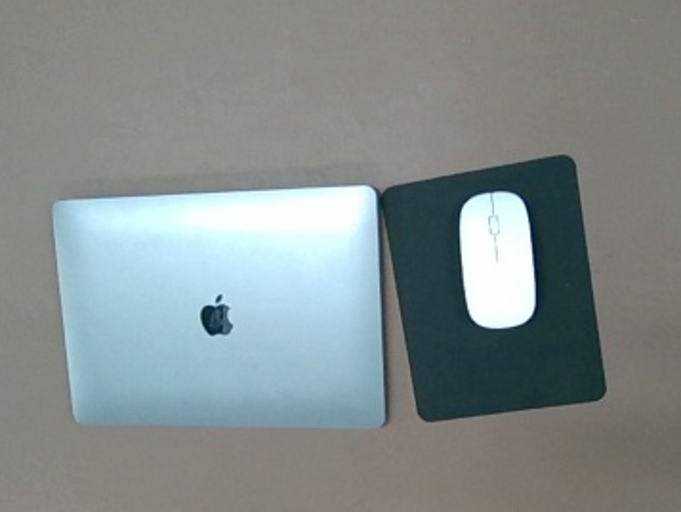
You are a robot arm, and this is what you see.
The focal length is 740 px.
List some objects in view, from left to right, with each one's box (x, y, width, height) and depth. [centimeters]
- silver laptop: [53, 187, 332, 241]; 65.9 cm
- black mouse pad: [382, 157, 223, 265]; 64.6 cm
- white computer mouse: [460, 191, 76, 138]; 60.4 cm

